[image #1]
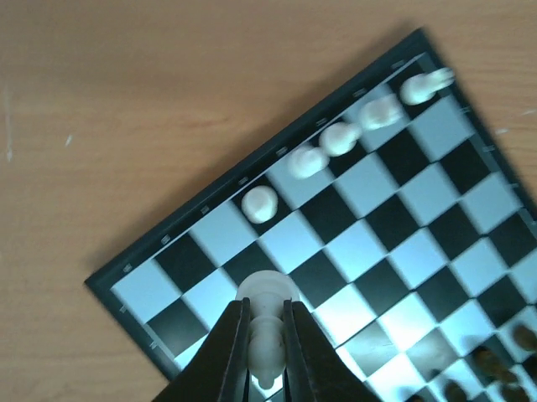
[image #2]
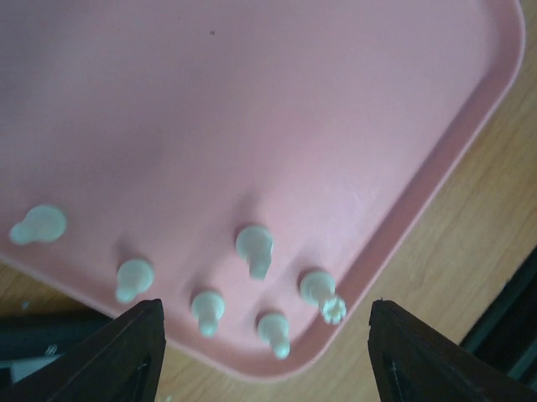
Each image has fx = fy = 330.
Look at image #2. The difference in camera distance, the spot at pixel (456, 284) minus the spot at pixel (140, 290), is 36 millimetres.
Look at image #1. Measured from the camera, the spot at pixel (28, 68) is 212 millimetres away.
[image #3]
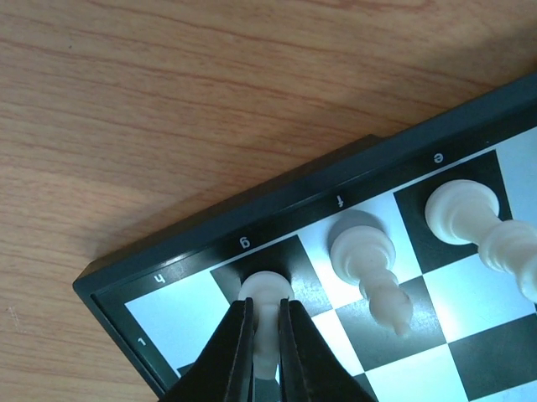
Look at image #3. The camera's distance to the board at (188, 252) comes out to 105 millimetres.
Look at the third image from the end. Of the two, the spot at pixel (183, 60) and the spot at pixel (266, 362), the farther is the spot at pixel (183, 60).
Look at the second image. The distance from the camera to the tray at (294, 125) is 153 millimetres.
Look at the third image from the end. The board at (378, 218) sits 219 millimetres from the camera.
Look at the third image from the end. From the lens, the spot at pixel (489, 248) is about 226 millimetres away.
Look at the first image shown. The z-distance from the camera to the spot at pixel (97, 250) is 226 millimetres.
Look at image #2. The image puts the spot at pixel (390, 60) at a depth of 155 millimetres.
